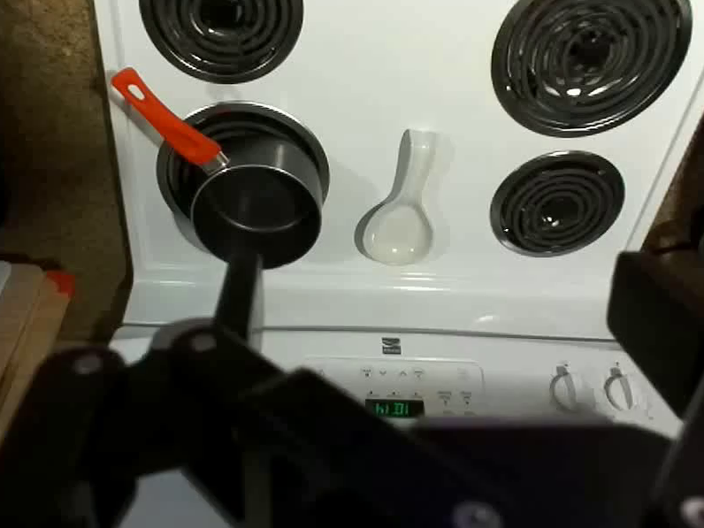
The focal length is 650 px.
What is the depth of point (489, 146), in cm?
86.5
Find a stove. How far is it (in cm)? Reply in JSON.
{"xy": [510, 24], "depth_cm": 75.8}
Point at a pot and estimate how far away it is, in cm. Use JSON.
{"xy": [258, 195], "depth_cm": 83.5}
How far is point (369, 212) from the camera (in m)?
0.924
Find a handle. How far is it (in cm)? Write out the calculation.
Location: (192, 143)
Edges: (115, 75), (213, 163)
Apparent size = √((213 - 115)² + (163 - 75)²) = 132 px
Real size ≈ 15.0 cm
Depth = focal length · real size / apparent size = 650 · 15.0 / 132 = 73.9 cm
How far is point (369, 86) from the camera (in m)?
0.805
